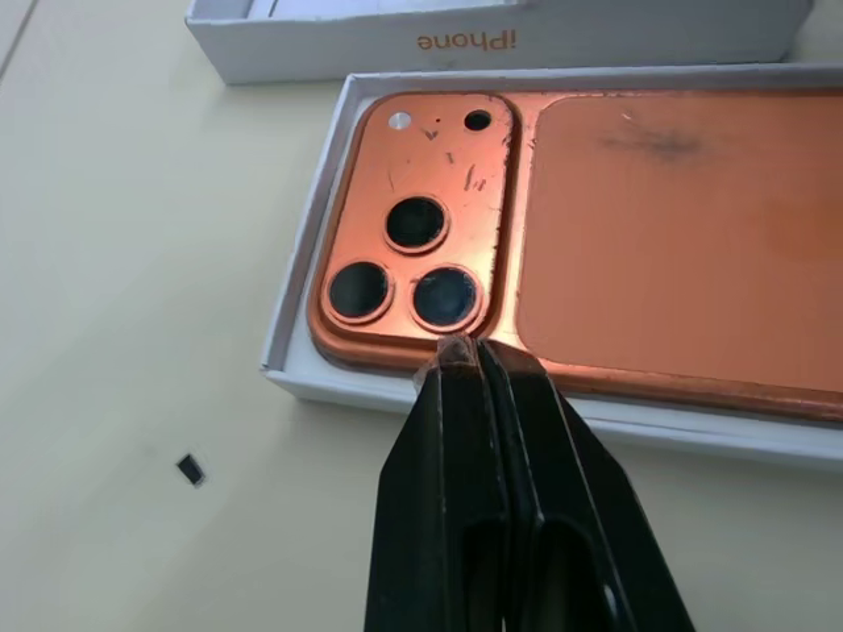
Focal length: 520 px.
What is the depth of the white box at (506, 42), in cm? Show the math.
Real size ≈ 17.5 cm
Edges: (199, 42), (790, 42)
Apparent size = 790 - 199 = 591 px
Distance = focal length × real size / apparent size = 520 × 17.5 / 591 = 15.4 cm
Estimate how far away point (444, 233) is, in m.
0.12
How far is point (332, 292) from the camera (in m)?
0.12
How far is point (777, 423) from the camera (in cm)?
9.7
